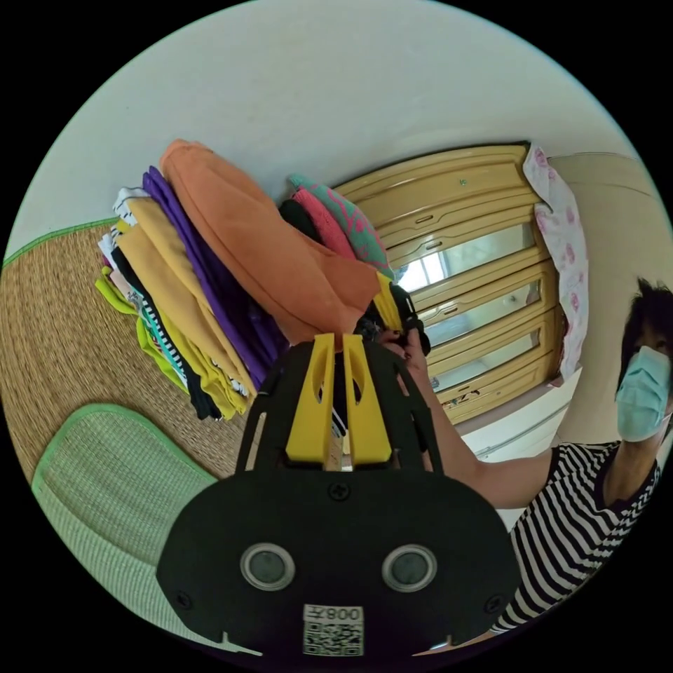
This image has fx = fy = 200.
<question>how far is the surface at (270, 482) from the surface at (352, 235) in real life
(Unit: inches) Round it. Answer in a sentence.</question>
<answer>The vector from the surface at (352, 235) to the surface at (270, 482) has a length of 21 inches.</answer>
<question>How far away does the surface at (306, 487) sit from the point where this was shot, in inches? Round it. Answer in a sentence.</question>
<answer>The estimated depth of the surface at (306, 487) from the camera is 2 inches.</answer>
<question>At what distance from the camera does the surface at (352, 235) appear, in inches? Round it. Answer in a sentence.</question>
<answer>In this image, the depth of the surface at (352, 235) is roughly 18 inches.</answer>
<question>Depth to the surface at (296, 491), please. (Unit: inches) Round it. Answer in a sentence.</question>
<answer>Along the camera's viewing axis, the surface at (296, 491) is 2 inches out.</answer>
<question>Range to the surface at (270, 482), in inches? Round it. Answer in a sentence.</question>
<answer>The range from the camera to the surface at (270, 482) is 2 inches.</answer>
